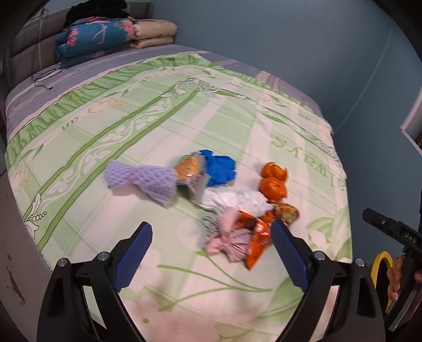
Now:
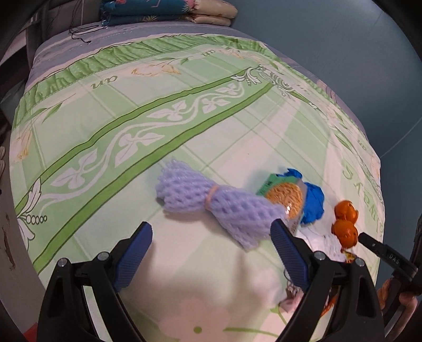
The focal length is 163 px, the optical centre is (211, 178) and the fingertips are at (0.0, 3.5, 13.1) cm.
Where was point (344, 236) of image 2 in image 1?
[267, 190]
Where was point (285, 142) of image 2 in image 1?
[203, 133]
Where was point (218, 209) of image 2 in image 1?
[138, 180]
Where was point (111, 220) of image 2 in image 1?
[83, 203]
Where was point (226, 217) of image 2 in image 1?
[145, 185]
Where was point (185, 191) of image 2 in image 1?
[116, 173]
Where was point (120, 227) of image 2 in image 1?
[89, 205]
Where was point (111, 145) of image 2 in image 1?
[80, 163]
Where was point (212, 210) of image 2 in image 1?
[135, 182]
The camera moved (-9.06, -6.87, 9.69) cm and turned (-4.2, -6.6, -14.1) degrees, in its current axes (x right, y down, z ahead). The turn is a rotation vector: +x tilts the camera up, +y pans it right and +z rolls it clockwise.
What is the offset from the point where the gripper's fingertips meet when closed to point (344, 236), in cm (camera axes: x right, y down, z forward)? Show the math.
Same point in image 1: (267, 190)
Lens distortion: too large to triangulate
Depth by eye ≈ 19.5 cm
Right of the camera ≈ 22.8 cm
Down from the camera ≈ 9.9 cm
From the fingertips = (right, down, depth) - fingertips = (22.8, 9.9, 19.5) - (0.0, 3.5, 13.1) = (22.8, 6.4, 6.4) cm
Between the fingers? no
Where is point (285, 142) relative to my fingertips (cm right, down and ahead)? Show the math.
Same point in image 1: (203, 133)
Lens distortion: too large to triangulate
Depth by eye ≈ 29.6 cm
Right of the camera ≈ 14.9 cm
Down from the camera ≈ -7.4 cm
From the fingertips = (right, down, depth) - fingertips = (14.9, -7.4, 29.6) - (0.0, 3.5, 13.1) = (14.9, -10.9, 16.5) cm
Between the fingers? no
